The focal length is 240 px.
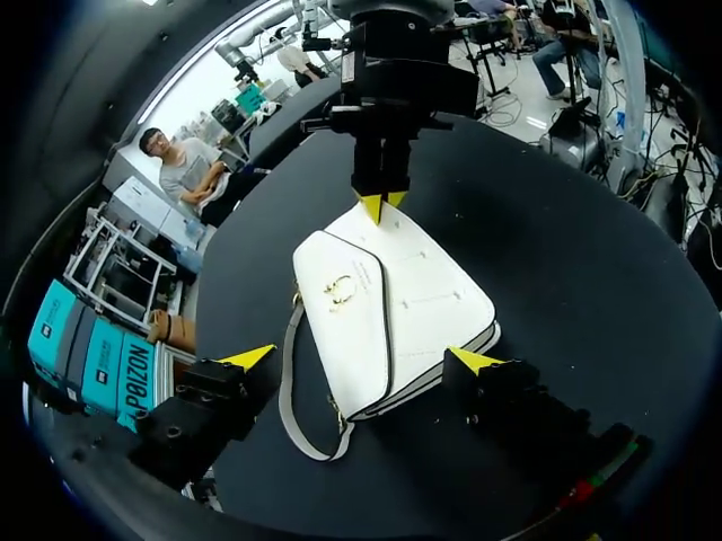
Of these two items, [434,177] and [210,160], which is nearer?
[434,177]

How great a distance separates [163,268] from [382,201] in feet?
12.874

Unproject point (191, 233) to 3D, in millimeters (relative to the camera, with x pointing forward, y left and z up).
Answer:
(3514, 3067, 623)

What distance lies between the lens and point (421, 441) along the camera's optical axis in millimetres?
153

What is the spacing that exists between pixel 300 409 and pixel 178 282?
13.015ft

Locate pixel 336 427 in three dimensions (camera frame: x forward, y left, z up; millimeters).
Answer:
(195, 23, -156)

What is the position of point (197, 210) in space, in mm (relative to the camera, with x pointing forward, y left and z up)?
(1359, 1138, 407)

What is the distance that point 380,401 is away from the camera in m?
0.145

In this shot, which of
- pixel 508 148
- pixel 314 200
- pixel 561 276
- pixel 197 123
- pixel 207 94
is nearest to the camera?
pixel 561 276

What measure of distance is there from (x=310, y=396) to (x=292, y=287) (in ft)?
0.503

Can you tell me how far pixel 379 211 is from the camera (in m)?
0.221

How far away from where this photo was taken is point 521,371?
0.225ft

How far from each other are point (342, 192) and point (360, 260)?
8.10 inches

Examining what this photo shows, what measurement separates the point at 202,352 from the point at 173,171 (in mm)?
1507

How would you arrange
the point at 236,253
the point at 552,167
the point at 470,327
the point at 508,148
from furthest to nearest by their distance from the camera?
the point at 236,253 → the point at 508,148 → the point at 552,167 → the point at 470,327

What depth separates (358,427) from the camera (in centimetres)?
18.6

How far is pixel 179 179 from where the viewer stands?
4.041 ft

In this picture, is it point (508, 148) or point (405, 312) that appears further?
point (508, 148)

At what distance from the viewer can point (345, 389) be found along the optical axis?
16.1 cm

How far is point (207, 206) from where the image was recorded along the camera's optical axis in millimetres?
1326

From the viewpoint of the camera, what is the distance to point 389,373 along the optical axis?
149mm

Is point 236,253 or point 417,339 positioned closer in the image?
point 417,339

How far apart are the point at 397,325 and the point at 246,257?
39.6 cm
